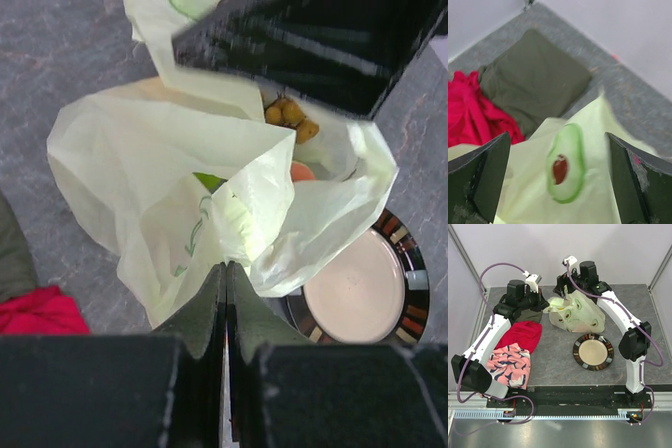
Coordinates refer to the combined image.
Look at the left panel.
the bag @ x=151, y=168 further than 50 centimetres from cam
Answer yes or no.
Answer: No.
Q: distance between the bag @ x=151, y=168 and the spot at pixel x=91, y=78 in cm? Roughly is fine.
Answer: About 28 centimetres.
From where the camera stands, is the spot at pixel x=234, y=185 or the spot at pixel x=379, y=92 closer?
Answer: The spot at pixel x=379, y=92.
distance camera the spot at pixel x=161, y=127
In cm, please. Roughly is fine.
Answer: About 21 centimetres.
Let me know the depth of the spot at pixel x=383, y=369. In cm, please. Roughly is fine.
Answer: About 3 centimetres.
